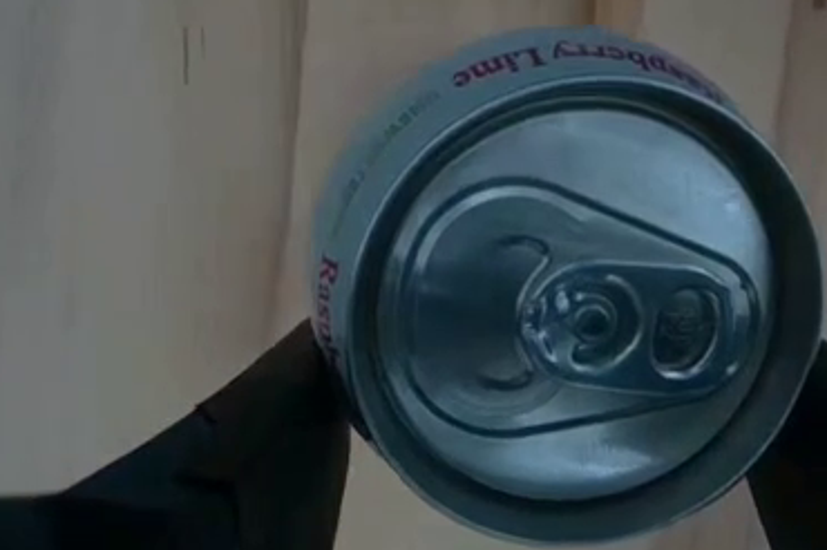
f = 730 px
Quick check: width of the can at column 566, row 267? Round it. 5 cm
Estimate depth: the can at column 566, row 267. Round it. 8 cm
